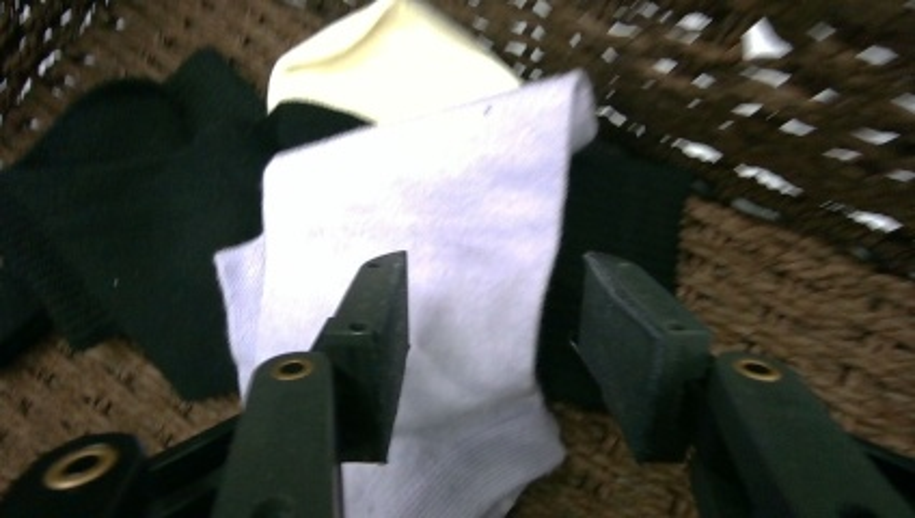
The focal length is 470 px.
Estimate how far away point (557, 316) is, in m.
0.12
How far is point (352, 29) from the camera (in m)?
0.16
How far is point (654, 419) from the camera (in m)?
0.07
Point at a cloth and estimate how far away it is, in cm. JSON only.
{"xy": [132, 188], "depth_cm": 14.3}
